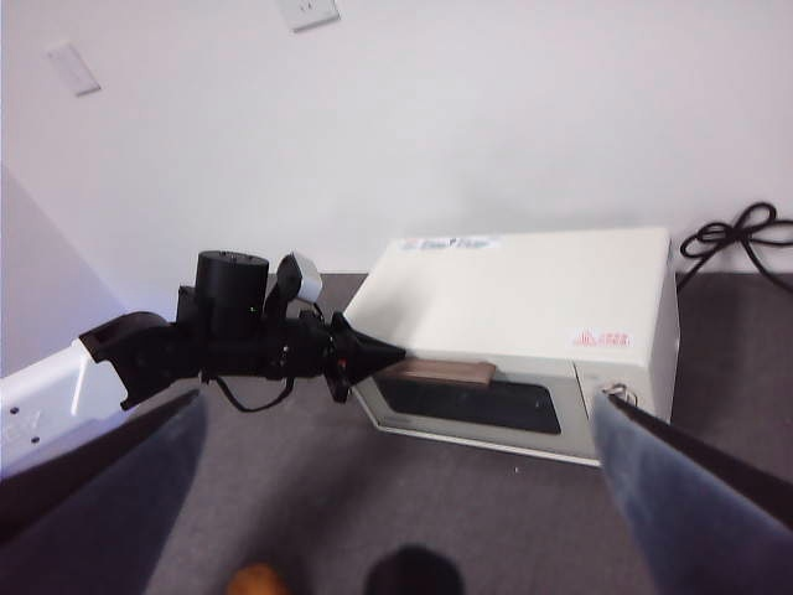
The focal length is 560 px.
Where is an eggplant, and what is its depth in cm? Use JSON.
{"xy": [415, 574], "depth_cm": 62.1}
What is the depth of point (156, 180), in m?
1.206
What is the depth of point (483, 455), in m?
0.709
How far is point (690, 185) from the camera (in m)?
0.758
